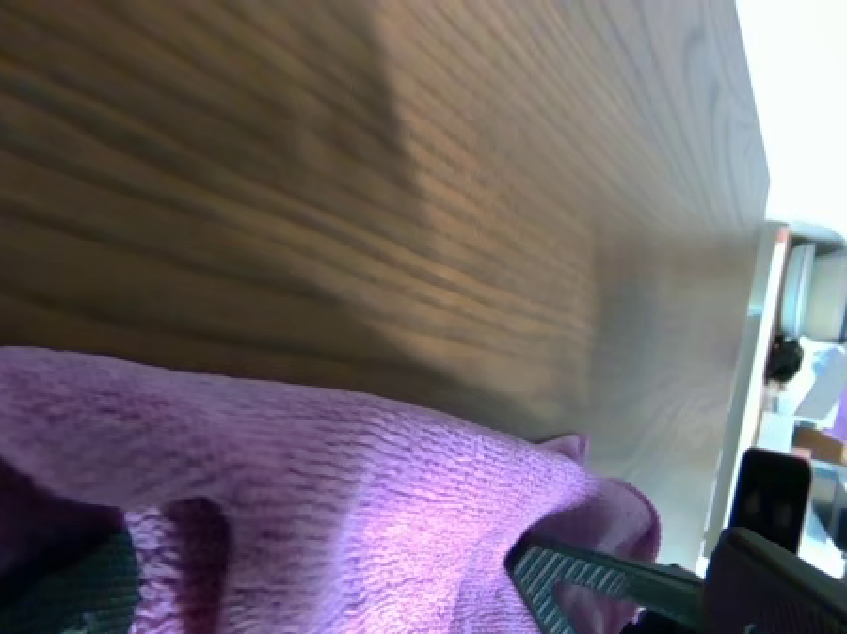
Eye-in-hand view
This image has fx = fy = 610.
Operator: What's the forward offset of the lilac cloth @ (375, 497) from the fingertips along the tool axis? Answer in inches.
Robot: Roughly 1.2 inches
